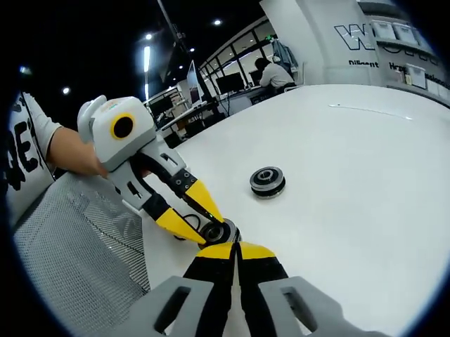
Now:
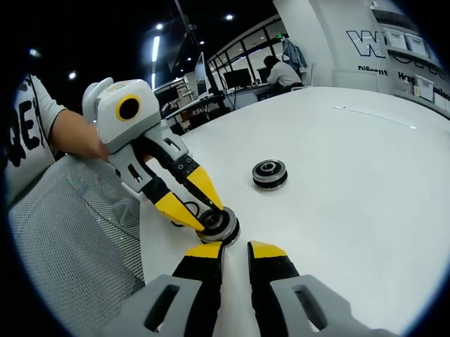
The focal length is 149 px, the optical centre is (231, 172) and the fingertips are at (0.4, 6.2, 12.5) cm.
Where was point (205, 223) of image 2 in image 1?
[206, 236]
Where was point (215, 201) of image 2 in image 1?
[215, 214]
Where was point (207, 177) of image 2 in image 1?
[205, 191]
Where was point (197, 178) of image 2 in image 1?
[196, 193]
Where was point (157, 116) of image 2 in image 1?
[152, 132]
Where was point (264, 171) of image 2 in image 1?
[261, 180]
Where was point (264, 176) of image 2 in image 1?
[262, 185]
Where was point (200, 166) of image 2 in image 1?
[197, 180]
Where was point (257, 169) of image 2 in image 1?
[255, 178]
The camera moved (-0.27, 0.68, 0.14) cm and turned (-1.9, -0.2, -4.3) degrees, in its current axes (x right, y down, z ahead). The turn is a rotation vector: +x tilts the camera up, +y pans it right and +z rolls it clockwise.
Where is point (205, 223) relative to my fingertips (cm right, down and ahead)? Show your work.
Match in image 1: (206, 236)
Lens distortion: small
Corrected for the turn = (206, 236) rotated by (1.9, 0.2, 4.3) degrees = (202, 228)
Disparity in y = 228 - 223 = 5 px, too small to triangulate
Depth ≈ 13.4 cm
Right of the camera ≈ -2.5 cm
Down from the camera ≈ 4.9 cm
From the fingertips = (right, down, depth) - fingertips = (-2.5, 4.9, 13.4) - (0.4, 6.2, 12.5) = (-2.9, -1.3, 0.9) cm
Between the fingers? maybe
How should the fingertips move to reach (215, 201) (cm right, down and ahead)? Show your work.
Match in image 1: (215, 214)
Lens distortion: small
Corrected for the turn = (215, 214) rotated by (1.9, 0.2, 4.3) degrees = (213, 207)
Disparity in y = 207 - 201 = 6 px, too small to triangulate
Depth ≈ 14.0 cm
Right of the camera = (x - centre x) × depth / focal length = (215 - 231) × 14.0 / 149 = -1.5 cm
Down from the camera = (y - centre y) × depth / focal length = (201 - 172) × 14.0 / 149 = 2.7 cm
From the fingertips = (right, down, depth) - fingertips = (-1.5, 2.7, 14.0) - (0.4, 6.2, 12.5) = (-1.9, -3.5, 1.5) cm
Between the fingers? no
